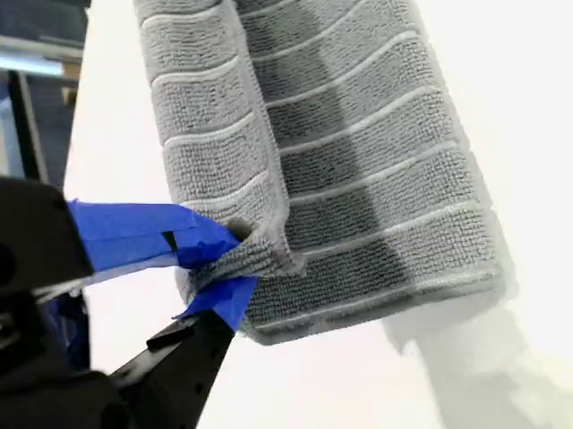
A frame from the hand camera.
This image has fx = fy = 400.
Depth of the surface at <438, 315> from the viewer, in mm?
about 169 mm

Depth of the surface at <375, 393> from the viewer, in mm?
about 193 mm

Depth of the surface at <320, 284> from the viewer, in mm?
about 147 mm

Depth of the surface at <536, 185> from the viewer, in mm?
about 146 mm

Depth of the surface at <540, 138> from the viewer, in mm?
about 145 mm

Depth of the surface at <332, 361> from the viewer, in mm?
about 212 mm

